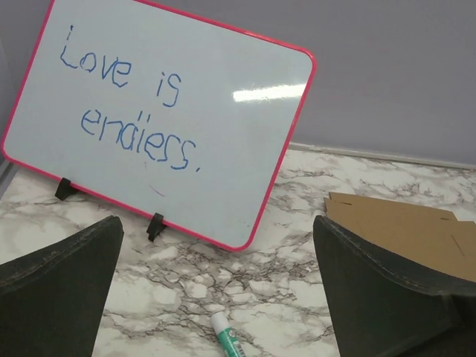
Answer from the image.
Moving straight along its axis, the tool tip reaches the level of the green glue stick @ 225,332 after 0.026 meters.
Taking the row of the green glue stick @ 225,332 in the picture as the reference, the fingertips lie above it.
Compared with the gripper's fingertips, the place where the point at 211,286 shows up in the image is lower.
